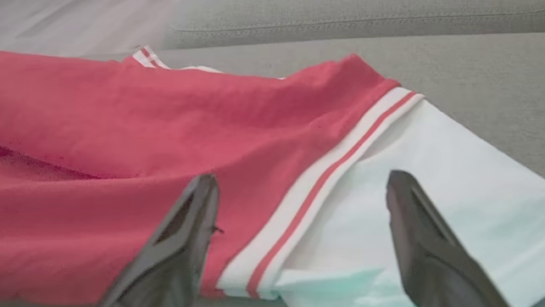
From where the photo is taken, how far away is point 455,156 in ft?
0.66

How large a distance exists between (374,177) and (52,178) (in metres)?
0.16

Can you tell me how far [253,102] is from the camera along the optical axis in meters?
0.24

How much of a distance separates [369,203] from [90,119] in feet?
0.49

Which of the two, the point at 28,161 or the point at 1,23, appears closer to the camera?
the point at 28,161

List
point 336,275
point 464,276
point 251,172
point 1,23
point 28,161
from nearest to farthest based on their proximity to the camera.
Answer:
point 464,276, point 336,275, point 251,172, point 28,161, point 1,23

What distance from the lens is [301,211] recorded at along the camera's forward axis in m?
0.17

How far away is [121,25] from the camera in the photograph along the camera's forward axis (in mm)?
1638

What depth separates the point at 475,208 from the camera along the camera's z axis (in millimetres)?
174

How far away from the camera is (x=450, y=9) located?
491mm

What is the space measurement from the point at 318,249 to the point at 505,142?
122mm

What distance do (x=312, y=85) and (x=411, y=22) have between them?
31.9cm

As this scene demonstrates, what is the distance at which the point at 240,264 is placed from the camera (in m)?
0.16

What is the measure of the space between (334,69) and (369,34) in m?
0.30

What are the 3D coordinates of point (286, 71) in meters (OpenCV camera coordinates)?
(0.011, -0.060, 0.307)

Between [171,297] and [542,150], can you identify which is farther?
[542,150]

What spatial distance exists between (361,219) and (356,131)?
0.06m

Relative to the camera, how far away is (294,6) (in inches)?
21.08

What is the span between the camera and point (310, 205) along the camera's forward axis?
0.580 ft

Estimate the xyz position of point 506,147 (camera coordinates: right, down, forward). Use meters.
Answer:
(0.121, -0.003, 0.209)

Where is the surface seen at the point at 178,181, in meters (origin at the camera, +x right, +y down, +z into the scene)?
(-0.039, 0.012, 0.178)

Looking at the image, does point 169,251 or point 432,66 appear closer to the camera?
point 169,251

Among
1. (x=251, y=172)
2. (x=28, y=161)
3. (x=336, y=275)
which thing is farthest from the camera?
(x=28, y=161)
